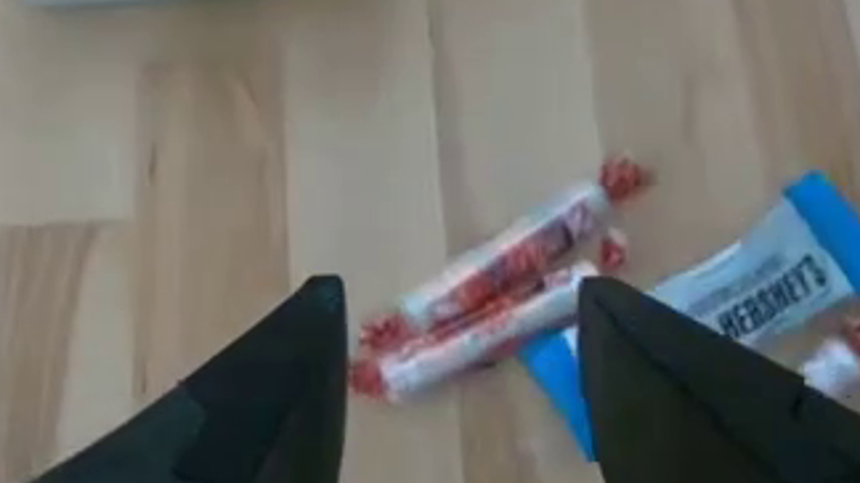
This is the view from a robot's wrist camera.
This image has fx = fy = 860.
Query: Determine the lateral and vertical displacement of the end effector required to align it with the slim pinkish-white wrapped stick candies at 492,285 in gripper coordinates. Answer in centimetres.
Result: 1.7 right, then 5.2 down
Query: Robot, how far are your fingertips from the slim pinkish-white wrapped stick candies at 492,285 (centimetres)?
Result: 11.8
